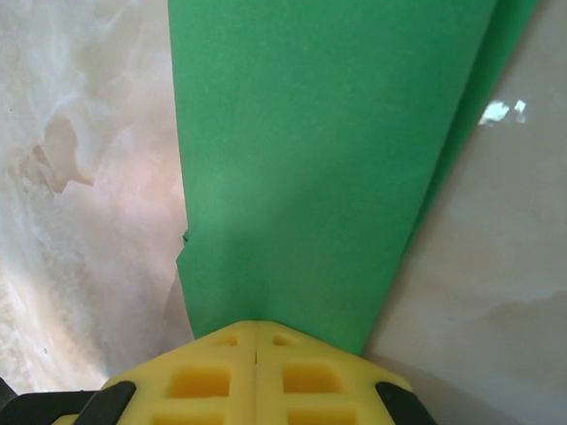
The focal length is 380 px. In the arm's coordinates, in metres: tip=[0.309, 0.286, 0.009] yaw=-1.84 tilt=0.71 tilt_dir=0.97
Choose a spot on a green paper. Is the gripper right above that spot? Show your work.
Green paper: pixel (330, 99)
Spot straight below the gripper: (258, 340)
Gap right in the image ≈ 0.019 m
Gap up in the image ≈ 0.056 m
Image right, in the arm's axes = (cos(yaw), sin(yaw)) = (cos(-1.84), sin(-1.84)) = (-0.266, -0.964)
Image up, in the arm's axes = (-sin(yaw), cos(yaw)) = (0.964, -0.266)
Move = gap right * image right + gap up * image up = 0.019 * (-0.266, -0.964) + 0.056 * (0.964, -0.266) = (0.049, -0.033) m
Target = tip + move = (0.309, 0.286) + (0.049, -0.033) = (0.358, 0.253) m
Distance to move = sqrt(0.049^2 + (-0.033)^2) = 0.059 m
Lined up (within 0.02 m)? 0.059 >= 0.02, so no
